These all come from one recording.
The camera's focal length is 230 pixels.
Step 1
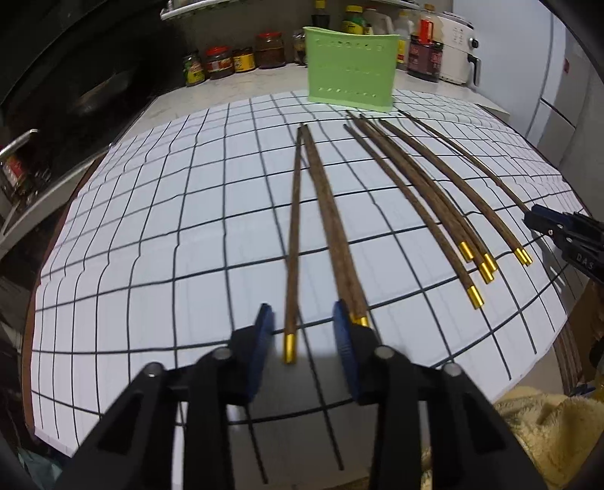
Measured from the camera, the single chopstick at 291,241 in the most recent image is 15.8 cm away.
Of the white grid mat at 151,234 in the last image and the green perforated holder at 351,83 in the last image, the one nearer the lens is the white grid mat.
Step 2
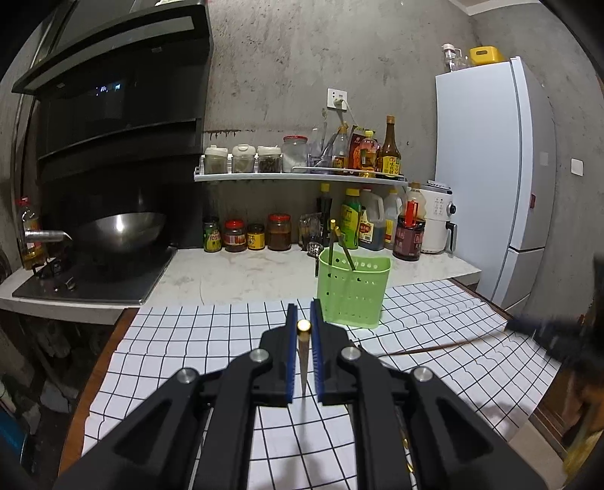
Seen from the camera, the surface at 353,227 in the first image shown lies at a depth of 16.4 cm.
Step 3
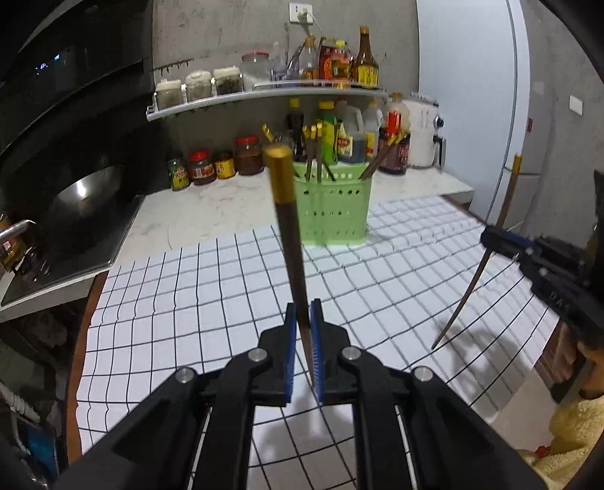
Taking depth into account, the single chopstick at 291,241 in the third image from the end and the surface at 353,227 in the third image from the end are 4.5 cm apart.
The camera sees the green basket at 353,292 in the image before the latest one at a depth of 43.9 cm.
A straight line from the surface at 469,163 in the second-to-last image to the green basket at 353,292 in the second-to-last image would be 86.8 cm long.
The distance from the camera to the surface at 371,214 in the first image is 17.0 cm.
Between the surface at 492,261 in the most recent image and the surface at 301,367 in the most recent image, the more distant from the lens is the surface at 492,261 in the most recent image.
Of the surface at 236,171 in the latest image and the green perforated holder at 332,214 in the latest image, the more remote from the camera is the surface at 236,171 in the latest image.
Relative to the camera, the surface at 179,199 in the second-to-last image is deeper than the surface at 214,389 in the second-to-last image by 70.5 cm.
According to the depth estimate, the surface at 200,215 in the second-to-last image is 82.0 cm from the camera.
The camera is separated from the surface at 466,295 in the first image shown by 12.8 cm.
